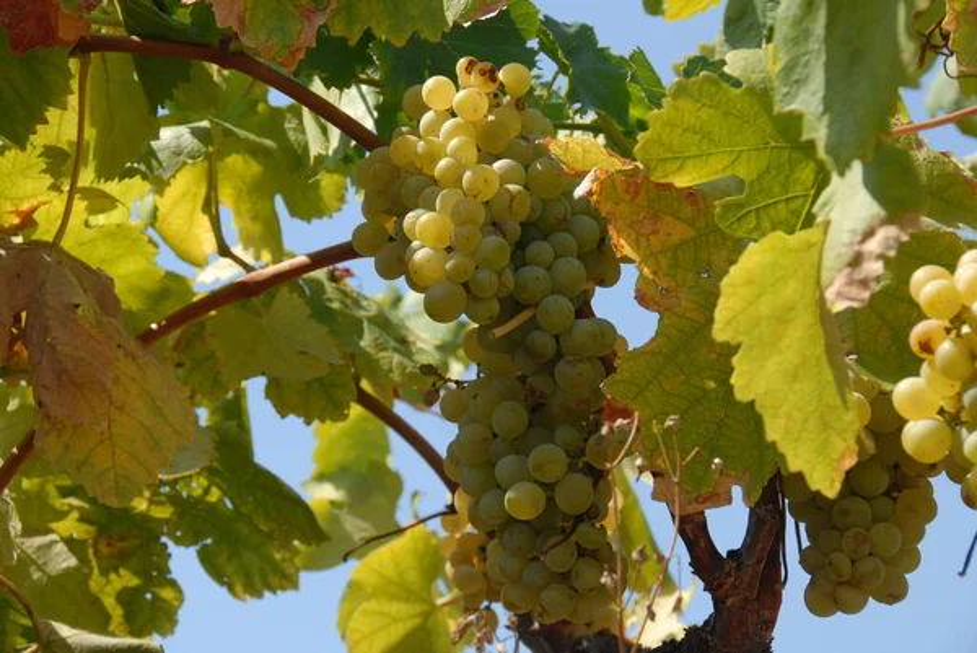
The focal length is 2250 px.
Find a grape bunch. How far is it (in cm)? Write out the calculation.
Location: (520, 336)
Opposite edges: (461, 62), (559, 619)
Size in pixels = sqrt((559 - 461)^2 + (619 - 62)^2) = 566 px
True size ≈ 26.6 cm
Distance = focal length * true size / size in pixels = 2250 * 26.6 / 566 = 105.7 cm
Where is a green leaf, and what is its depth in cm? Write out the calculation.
Location: (792, 355)
Opposite edges: (762, 241), (828, 495)
Size in pixels = sqrt((828 - 762)^2 + (495 - 241)^2) = 262 px
True size ≈ 9.8 cm
Distance = focal length * true size / size in pixels = 2250 * 9.8 / 262 = 84.2 cm
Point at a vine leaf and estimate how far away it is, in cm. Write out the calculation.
Location: (683, 333)
Opposite edges: (640, 170), (712, 492)
Size in pixels = sqrt((712 - 640)^2 + (492 - 170)^2) = 330 px
True size ≈ 14.5 cm
Distance = focal length * true size / size in pixels = 2250 * 14.5 / 330 = 98.9 cm
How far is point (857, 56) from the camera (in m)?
0.82
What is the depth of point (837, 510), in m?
1.01
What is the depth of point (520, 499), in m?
1.02
